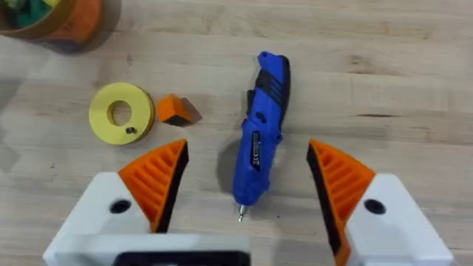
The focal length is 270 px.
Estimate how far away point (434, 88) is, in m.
0.38
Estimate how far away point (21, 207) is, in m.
0.40
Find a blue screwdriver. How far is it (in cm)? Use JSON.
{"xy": [268, 97], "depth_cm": 35.2}
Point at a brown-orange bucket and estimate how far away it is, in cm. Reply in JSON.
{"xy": [64, 30], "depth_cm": 34.3}
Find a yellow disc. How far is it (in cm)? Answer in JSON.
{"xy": [115, 92], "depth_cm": 38.5}
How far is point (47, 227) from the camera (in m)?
0.40
